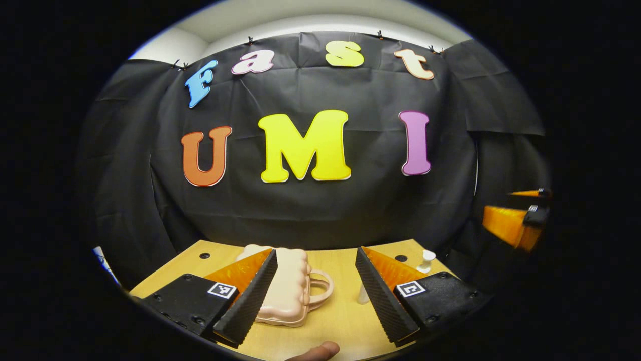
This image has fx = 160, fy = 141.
For the log: distance between pixel (412, 145) and pixel (346, 88)?
1) 368mm 2) 168mm
Answer:
1
What's the range from the camera to pixel (324, 159)?
1) 554mm 2) 1002mm
Answer:
1
Not the pixel distance, the real one: how far is pixel (221, 118) from pixel (361, 243)?
1) 356mm 2) 832mm 3) 544mm
Answer:
2
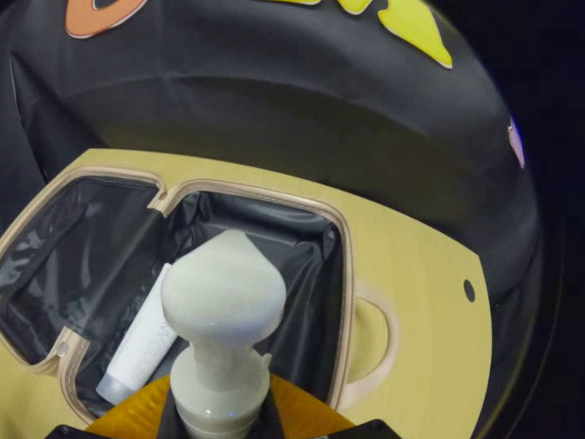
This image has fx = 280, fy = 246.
For the log: distance between pixel (334, 216) and pixel (23, 417)?
1) 478mm 2) 242mm 3) 944mm
Answer:
1
What's the range from the camera to pixel (334, 216)?
1) 338mm 2) 712mm 3) 1502mm 4) 160mm
Answer:
1
Not the pixel distance, the real one: how far is pixel (156, 76) from pixel (281, 250)?
1) 390mm 2) 850mm
Answer:
1
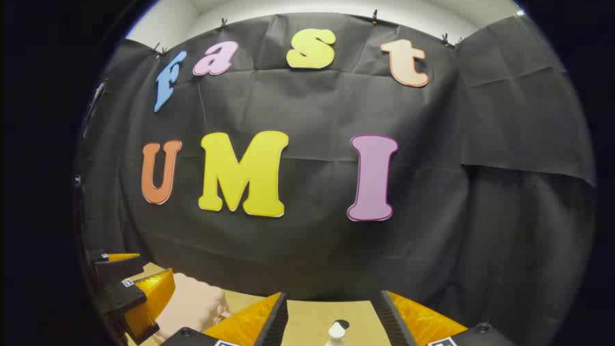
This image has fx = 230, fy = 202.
For the log: distance between pixel (354, 148) and pixel (312, 114)?
1) 114mm 2) 199mm
Answer:
2
What's the range from the camera to pixel (180, 112)?
1) 1725mm 2) 196mm 3) 405mm 4) 836mm
Answer:
4
Not the pixel distance, the real one: how far is pixel (430, 60) from pixel (241, 61)?
1) 1408mm 2) 798mm
Answer:
2
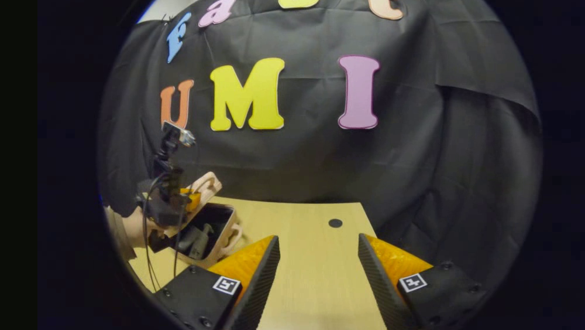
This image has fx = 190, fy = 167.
For the log: distance between pixel (367, 292) and pixel (167, 119)?
1) 1184mm 2) 717mm
Answer:
1
What's the range from the camera to pixel (167, 119)?
1) 496mm 2) 1390mm 3) 831mm 4) 2325mm
Answer:
3
Not the pixel distance, the real one: how far is pixel (414, 111) from pixel (328, 118)?
1) 119mm 2) 65mm 3) 218mm 4) 398mm
Answer:
4
